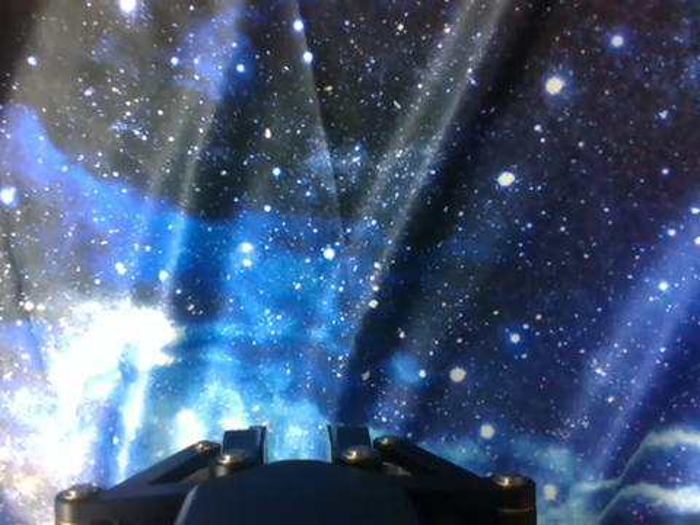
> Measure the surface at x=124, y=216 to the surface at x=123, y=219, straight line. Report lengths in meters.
0.002 m.
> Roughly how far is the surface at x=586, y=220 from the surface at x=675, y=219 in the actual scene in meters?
0.045 m.
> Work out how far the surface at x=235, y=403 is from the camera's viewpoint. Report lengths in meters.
0.401 m.
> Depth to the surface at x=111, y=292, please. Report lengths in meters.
0.392 m.
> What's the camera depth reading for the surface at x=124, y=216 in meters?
0.386 m.
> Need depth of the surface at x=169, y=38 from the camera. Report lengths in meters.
0.372 m.
